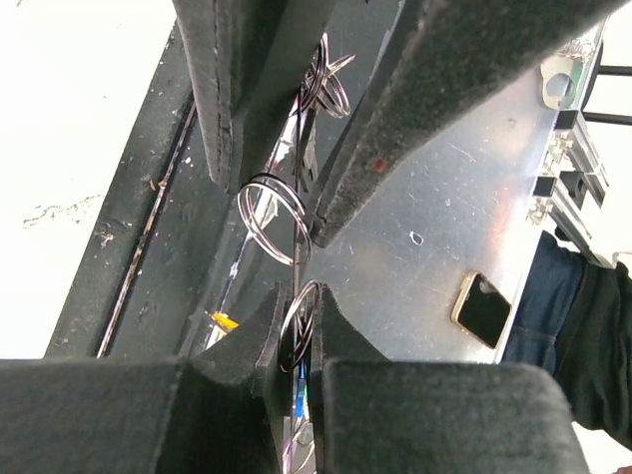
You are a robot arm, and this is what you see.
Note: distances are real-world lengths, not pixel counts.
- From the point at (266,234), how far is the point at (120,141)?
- Around 11.3 cm.
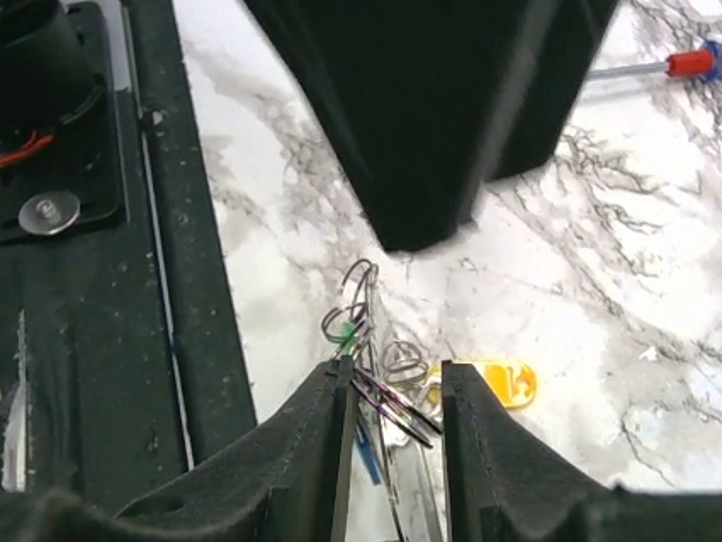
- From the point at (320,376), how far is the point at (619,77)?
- Around 34.5 cm.
